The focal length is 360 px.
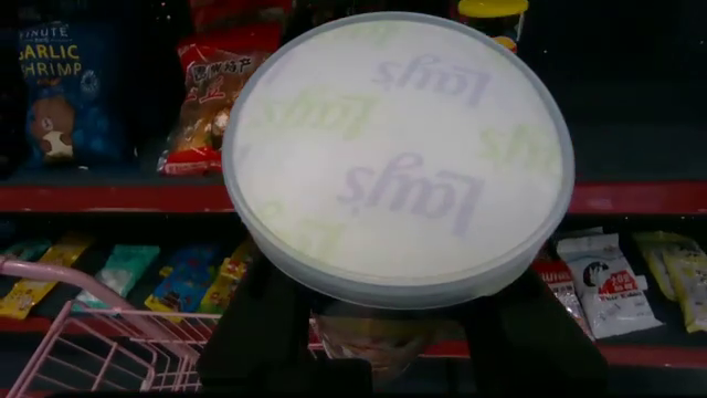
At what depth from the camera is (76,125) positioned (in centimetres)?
58.1

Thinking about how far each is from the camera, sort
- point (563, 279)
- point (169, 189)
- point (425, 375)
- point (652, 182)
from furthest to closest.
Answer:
1. point (425, 375)
2. point (563, 279)
3. point (169, 189)
4. point (652, 182)

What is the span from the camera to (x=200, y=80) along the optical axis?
0.589m

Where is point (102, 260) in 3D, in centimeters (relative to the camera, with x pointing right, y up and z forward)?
(-72.2, -15.9, 101.7)

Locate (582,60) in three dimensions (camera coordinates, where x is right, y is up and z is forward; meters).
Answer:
(0.412, 0.262, 0.652)

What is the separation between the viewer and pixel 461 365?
41.84 inches

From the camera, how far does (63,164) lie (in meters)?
0.608

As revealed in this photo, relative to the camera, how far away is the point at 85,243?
1053mm

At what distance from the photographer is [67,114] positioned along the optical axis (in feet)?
1.917

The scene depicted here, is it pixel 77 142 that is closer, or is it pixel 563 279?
pixel 77 142

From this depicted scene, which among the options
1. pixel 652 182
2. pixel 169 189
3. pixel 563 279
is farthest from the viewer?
pixel 563 279

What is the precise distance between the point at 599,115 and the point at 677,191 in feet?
0.617

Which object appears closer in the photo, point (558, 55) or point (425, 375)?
point (558, 55)

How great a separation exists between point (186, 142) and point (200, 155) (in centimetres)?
3.6

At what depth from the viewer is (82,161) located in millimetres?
603

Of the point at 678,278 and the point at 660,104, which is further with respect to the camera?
the point at 678,278

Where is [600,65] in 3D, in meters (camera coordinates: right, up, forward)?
(0.445, 0.253, 0.654)

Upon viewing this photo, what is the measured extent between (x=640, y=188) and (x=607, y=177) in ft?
0.127

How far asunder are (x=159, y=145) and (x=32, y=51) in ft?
0.782

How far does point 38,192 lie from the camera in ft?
1.947

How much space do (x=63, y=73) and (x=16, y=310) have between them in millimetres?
702

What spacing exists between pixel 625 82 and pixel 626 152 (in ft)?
0.833

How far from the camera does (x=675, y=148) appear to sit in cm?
49.1
